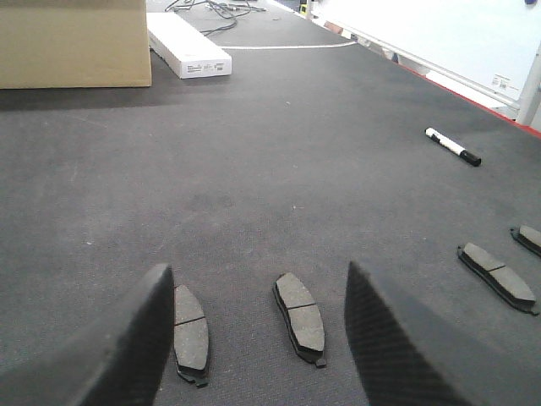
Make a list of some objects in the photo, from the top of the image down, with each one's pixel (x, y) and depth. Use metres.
- brown cardboard box: [44, 43], 0.865 m
- whiteboard: [493, 45], 1.007 m
- long white box: [187, 52], 1.078 m
- black and white marker: [431, 133], 0.839 m
- gray brake pad: [525, 235], 0.560 m
- gray brake pad: [501, 278], 0.490 m
- gray brake pad: [301, 313], 0.424 m
- gray brake pad: [191, 342], 0.385 m

